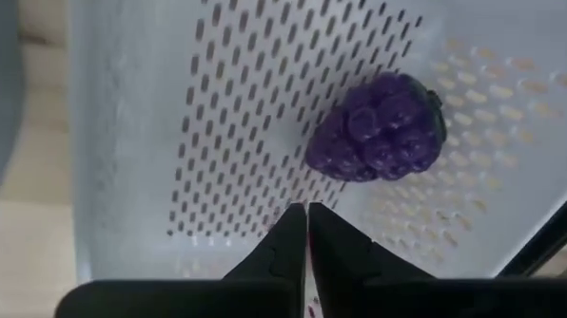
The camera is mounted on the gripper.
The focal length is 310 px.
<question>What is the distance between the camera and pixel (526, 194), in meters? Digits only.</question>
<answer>0.118</answer>
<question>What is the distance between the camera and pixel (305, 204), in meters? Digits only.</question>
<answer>0.194</answer>
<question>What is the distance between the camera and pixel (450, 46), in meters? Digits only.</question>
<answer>0.146</answer>
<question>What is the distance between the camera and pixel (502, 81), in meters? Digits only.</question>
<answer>0.126</answer>
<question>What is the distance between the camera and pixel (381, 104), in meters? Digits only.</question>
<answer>0.128</answer>
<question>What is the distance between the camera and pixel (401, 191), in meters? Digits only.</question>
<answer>0.172</answer>
